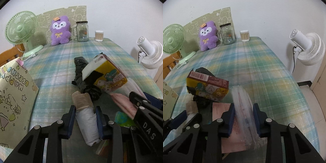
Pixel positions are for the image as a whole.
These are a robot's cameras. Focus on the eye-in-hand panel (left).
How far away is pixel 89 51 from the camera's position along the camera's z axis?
32.1 centimetres

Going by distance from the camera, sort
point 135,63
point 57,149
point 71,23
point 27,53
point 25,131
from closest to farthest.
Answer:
point 57,149 < point 25,131 < point 135,63 < point 27,53 < point 71,23

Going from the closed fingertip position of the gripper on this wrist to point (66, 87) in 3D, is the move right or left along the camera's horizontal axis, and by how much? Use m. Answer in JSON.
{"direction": "left", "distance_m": 0.039}

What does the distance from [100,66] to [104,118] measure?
0.066m

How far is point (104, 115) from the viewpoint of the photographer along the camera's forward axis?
8.6 cm

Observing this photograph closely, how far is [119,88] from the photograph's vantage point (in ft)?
0.524

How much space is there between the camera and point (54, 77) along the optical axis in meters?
0.209

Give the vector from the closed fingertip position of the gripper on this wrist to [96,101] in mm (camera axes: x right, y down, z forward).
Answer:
(24, -6, 16)

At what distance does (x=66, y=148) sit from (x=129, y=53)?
0.833 meters

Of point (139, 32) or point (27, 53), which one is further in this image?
point (139, 32)

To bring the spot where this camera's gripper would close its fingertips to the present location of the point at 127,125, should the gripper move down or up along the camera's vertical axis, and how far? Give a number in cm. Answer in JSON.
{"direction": "down", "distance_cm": 2.6}

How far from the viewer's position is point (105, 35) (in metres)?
0.522

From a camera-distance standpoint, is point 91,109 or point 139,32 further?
point 139,32

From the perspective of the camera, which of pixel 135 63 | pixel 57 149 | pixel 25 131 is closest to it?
pixel 57 149

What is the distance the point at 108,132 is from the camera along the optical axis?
0.060 metres

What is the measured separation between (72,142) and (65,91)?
108mm

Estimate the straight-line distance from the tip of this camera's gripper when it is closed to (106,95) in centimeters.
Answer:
5.6

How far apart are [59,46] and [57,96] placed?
0.362m

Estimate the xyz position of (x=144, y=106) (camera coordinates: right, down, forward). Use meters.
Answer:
(0.081, 0.030, 0.070)

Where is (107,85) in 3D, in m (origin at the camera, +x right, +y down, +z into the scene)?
(0.046, 0.006, 0.129)

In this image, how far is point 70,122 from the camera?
0.250ft

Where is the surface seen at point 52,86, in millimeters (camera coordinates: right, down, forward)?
(-73, 11, 184)

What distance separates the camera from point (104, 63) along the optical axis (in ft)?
0.317

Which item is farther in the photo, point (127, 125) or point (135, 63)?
point (135, 63)

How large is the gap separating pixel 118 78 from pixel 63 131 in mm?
111

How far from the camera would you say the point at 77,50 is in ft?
1.090

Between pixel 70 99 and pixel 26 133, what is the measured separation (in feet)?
0.383
